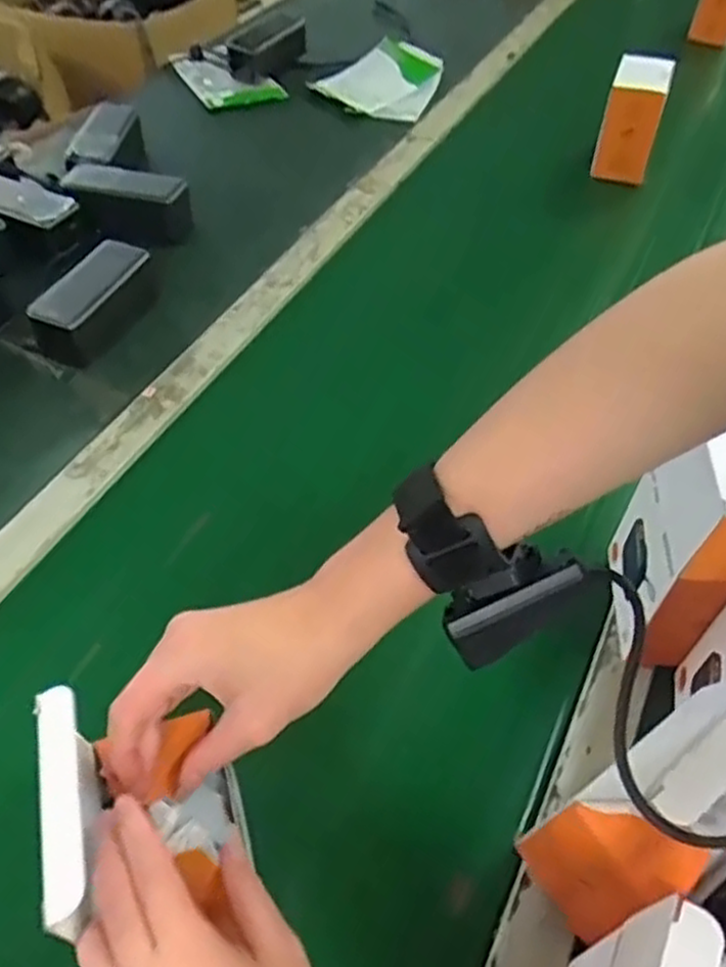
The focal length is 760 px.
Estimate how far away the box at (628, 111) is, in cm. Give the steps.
Edges: (649, 56), (613, 182)
Physical size: about 16.1 cm
Size in the image = sqrt((649 - 613)^2 + (182 - 56)^2) = 131 px
Distance = focal length * physical size / size in the image = 760 * 16.1 / 131 = 93.4 cm
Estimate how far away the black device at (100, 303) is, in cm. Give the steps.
Edges: (41, 349), (150, 254)
Physical size: about 13.9 cm
Size in the image = sqrt((150 - 41)^2 + (349 - 254)^2) = 145 px
Distance = focal length * physical size / size in the image = 760 * 13.9 / 145 = 72.9 cm
